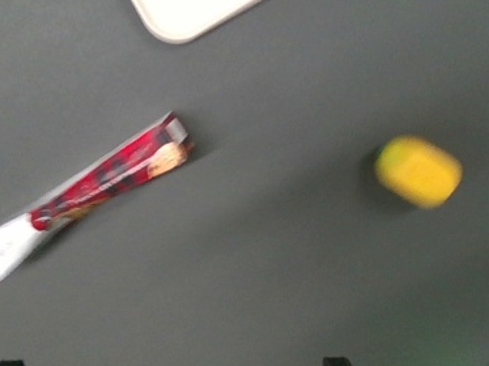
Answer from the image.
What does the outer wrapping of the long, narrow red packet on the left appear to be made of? Thin, shiny plastic or foil
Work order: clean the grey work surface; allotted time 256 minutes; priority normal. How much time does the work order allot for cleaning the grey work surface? The work order allots 256 minutes for the cleaning.
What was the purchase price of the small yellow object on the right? Cannot be determined from the photo
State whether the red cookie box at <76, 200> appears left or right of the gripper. Left, I think.
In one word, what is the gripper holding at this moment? Nothing
